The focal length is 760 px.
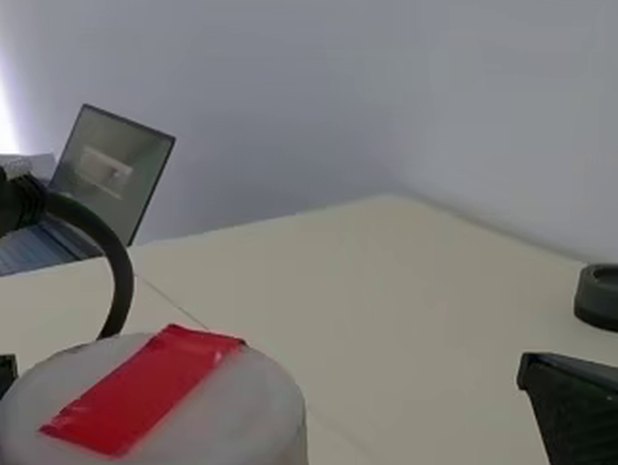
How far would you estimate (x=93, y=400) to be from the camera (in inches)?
3.53

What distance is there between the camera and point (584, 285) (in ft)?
2.030

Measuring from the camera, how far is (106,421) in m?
0.086

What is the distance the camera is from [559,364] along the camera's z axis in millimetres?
98

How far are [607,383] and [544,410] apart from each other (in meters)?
0.014

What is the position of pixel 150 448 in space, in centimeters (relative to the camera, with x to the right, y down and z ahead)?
(-1.8, 2.5, 8.2)

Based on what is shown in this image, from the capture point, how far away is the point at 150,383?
0.094m

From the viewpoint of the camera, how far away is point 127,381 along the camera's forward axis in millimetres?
94

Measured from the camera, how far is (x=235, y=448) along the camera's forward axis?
0.084 metres

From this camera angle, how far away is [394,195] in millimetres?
884

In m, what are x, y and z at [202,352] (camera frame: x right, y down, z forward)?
(-0.015, 0.017, 0.102)

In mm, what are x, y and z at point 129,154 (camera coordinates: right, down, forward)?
(-226, -98, 945)

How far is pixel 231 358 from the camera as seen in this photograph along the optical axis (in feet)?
0.332
